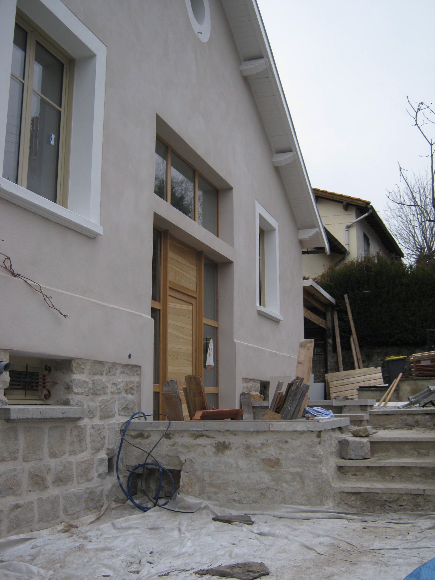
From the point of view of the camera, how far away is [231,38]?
8.40 m

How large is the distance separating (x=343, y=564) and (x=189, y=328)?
4012 mm

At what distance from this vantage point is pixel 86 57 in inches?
191

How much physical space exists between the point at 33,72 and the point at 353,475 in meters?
4.54

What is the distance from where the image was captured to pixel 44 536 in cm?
368

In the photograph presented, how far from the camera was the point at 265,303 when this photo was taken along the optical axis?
9664 mm

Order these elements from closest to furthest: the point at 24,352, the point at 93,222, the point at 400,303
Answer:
the point at 24,352 → the point at 93,222 → the point at 400,303

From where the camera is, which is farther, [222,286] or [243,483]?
[222,286]

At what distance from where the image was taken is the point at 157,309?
20.1ft

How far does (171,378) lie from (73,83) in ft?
10.9

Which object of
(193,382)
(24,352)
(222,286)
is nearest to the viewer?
(24,352)

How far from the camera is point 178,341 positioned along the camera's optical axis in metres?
6.54

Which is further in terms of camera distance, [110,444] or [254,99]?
[254,99]

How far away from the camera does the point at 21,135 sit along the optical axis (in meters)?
4.19

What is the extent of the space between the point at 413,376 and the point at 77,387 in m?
8.78

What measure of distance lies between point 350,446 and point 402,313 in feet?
34.6

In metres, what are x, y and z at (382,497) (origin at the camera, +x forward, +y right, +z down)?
(4.63, 1.43, 1.80)

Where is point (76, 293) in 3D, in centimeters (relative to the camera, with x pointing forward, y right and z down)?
(438, -116, 3)

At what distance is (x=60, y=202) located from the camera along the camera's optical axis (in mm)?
4613

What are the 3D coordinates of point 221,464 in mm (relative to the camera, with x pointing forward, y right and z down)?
(4539, 32, 1484)

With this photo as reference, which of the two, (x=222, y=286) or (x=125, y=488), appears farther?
(x=222, y=286)

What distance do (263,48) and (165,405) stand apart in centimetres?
618

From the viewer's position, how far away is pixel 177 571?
3107 millimetres
